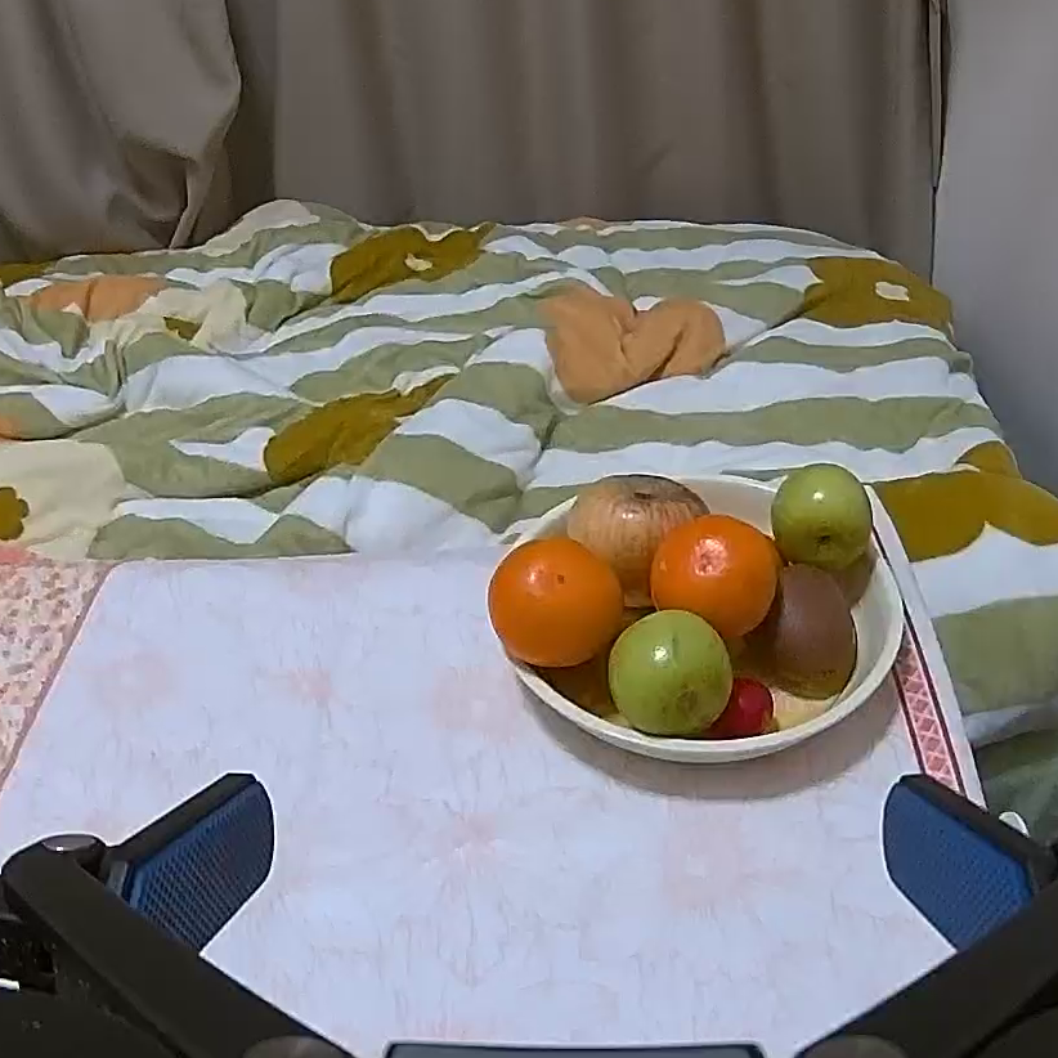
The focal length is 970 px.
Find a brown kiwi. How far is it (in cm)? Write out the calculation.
Position in the image: (803, 644)
Endpoints: (785, 689), (837, 581)
Size in the image = sqrt((837 - 785)^2 + (689 - 581)^2) = 120 px
Actual size: about 5.9 cm
Distance from the camera = focal length * actual size / size in the image = 970 * 5.9 / 120 = 47.7 cm
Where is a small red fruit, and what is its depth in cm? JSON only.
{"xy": [747, 714], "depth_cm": 41.9}
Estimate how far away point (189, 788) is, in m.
0.43
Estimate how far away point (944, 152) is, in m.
1.34
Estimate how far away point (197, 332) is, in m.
1.21
